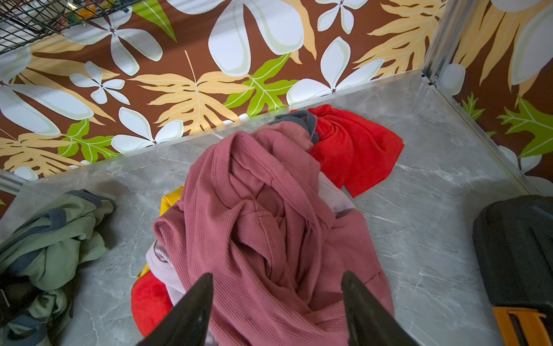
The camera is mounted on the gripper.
Give the depth of the spot at pixel 500,327 relative to the camera.
[A] 0.123 meters [B] 0.202 meters [C] 0.330 meters
[B]
Give the depth of the spot at pixel 259,214 relative to the camera.
[A] 0.083 meters [B] 0.180 meters
[B]
Give the depth of the spot at pixel 263,276 relative to the camera.
[A] 0.082 meters [B] 0.042 meters [C] 0.309 meters [D] 0.160 meters
[D]
Give the depth of the spot at pixel 289,41 relative to the camera.
[A] 0.775 meters [B] 0.385 meters
[B]
Give the depth of the spot at pixel 117,234 relative to the camera.
[A] 0.707 meters [B] 0.132 meters [C] 0.404 meters [D] 0.230 meters
[C]
